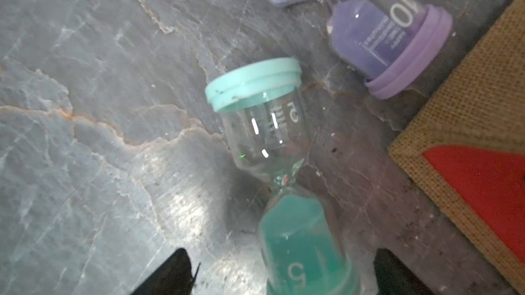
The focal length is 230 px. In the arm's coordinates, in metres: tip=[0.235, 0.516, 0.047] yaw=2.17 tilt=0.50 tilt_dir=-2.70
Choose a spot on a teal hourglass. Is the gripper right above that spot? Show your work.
Teal hourglass: pixel (301, 256)
Spot straight below the gripper: (289, 258)
Offset right in the picture ≈ 0.006 m
Offset up in the picture ≈ 0.001 m
Picture right, in the arm's axes = (cos(yaw), sin(yaw)) = (cos(2.17), sin(2.17)) = (-0.564, 0.826)
Picture up, in the arm's axes = (-sin(yaw), cos(yaw)) = (-0.826, -0.564)
Move = offset right · picture right + offset up · picture up = 0.006 · (-0.564, 0.826) + 0.001 · (-0.826, -0.564) = (-0.004, 0.004) m
Target = tip + move = (0.235, 0.516) + (-0.004, 0.004) = (0.231, 0.520) m
Distance to move = √((-0.004)² + 0.004²) = 0.006 m
Lined up (within 0.02 m)? 0.006 < 0.02, so yes
